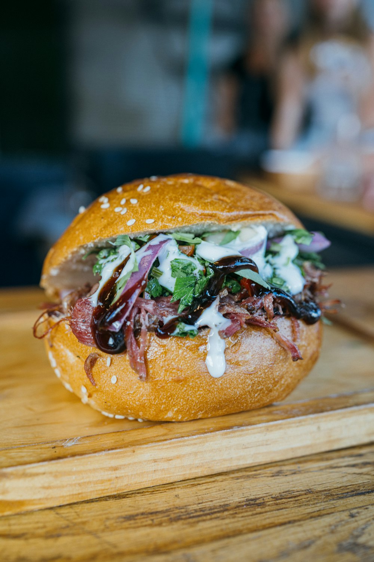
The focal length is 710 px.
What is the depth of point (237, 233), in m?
0.283
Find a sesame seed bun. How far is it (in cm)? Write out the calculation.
Location: (173, 354)
Opposite edges: (131, 183), (209, 414)
Size in the image = √((209 - 131)² + (414 - 183)²) = 244 px
Real size ≈ 9.6 cm
Depth = focal length × real size / size in the image = 710 × 9.6 / 244 = 27.9 cm
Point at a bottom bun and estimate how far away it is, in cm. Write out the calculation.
Location: (185, 374)
Opposite edges: (61, 380), (313, 365)
Size in the image = √((313 - 61)² + (380 - 365)²) = 252 px
Real size ≈ 9.7 cm
Depth = focal length × real size / size in the image = 710 × 9.7 / 252 = 27.3 cm
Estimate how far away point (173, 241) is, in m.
0.276
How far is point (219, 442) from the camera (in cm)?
26.8
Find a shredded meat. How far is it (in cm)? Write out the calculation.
Location: (163, 310)
Opposite edges: (33, 328), (339, 301)
Size in the image = √((339 - 33)² + (328 - 301)²) = 307 px
Real size ≈ 11.9 cm
Depth = focal length × real size / size in the image = 710 × 11.9 / 307 = 27.5 cm
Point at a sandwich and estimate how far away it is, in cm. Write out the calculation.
Location: (182, 300)
Opposite edges: (39, 318), (321, 282)
Size in the image = √((321 - 39)² + (318 - 282)²) = 284 px
Real size ≈ 11.1 cm
Depth = focal length × real size / size in the image = 710 × 11.1 / 284 = 27.8 cm
